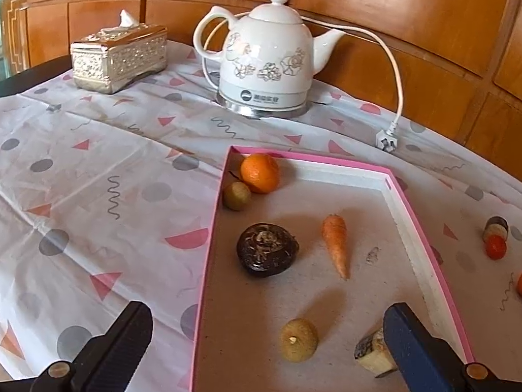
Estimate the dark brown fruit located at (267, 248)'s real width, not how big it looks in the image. 0.044 metres.
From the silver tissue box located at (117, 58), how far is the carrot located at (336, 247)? 0.470 metres.
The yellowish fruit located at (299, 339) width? 0.024 metres.
